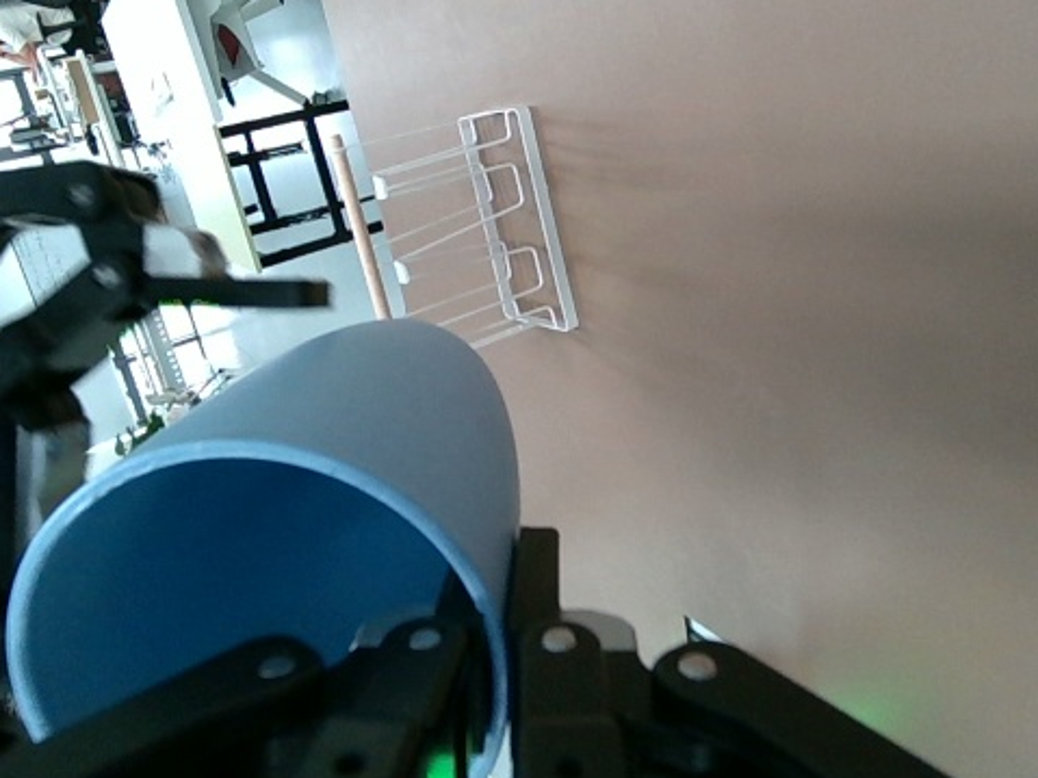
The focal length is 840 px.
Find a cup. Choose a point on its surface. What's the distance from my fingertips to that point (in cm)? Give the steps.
Where the fingertips would meet: at (515, 577), depth ≈ 16.4 cm
Cup: at (284, 486), depth ≈ 20.0 cm
Ahead = object depth − fingertip depth = 20.0 − 16.4 = 3.6 cm
Right of the fingertips ≈ -5.8 cm
Down from the fingertips ≈ -0.8 cm
Straight-line distance = √(ahead² + right² + down²) = √(3.6² + (-5.8)² + (-0.8)²) = 6.9 cm
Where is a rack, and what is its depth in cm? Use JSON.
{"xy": [490, 224], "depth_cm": 92.1}
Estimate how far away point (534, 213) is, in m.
0.842
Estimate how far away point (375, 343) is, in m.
0.178
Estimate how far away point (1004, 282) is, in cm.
44.3
